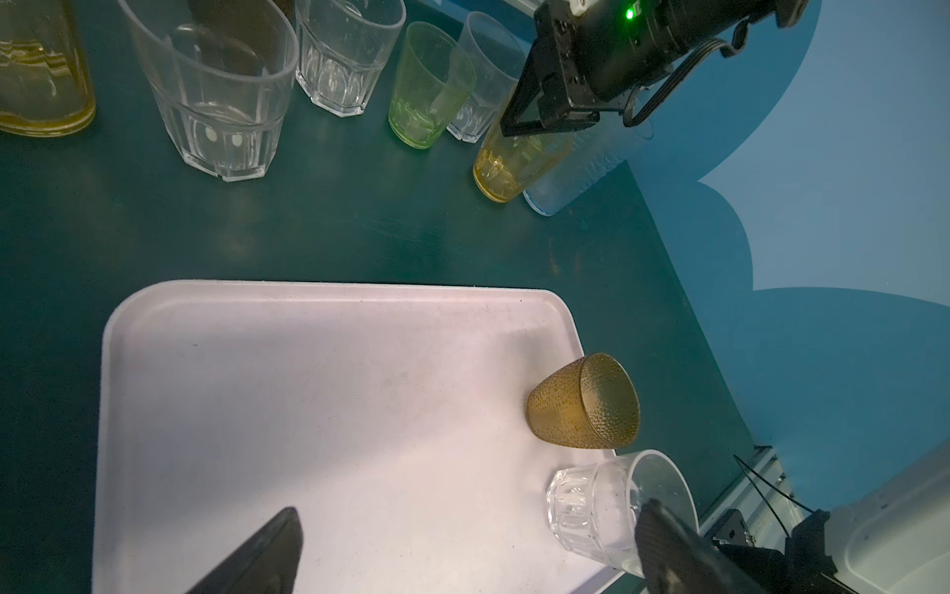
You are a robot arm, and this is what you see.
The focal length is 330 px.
The side of the gripper that the tray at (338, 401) is on is the left.
The gripper's remaining advance to be level with the tray is 12.5 cm.
